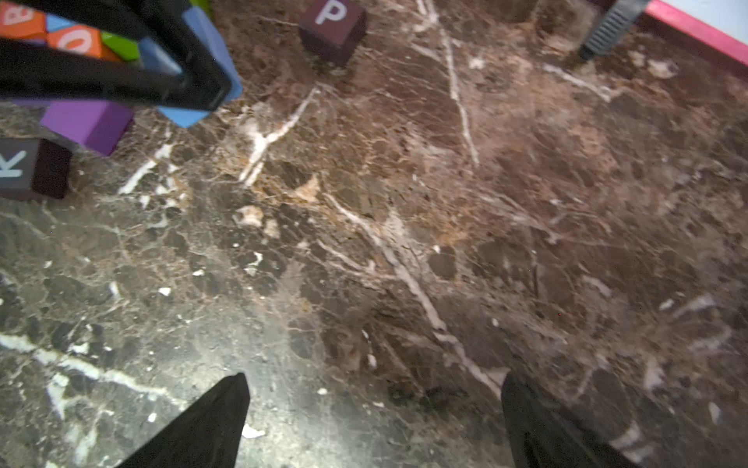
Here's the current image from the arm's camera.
Which side would I find the purple block located at (x=87, y=121) on relative to my fingers, left or right?
Answer:
Left
In the gripper's frame, what's the up/down move from the current aim to the purple block located at (x=87, y=121)?
Answer:
Up 7.8 centimetres
Moving forward 21 centimetres along where it's aimed, does the hand stay short of the purple block located at (x=87, y=121)? Answer yes or no.
Answer:
No
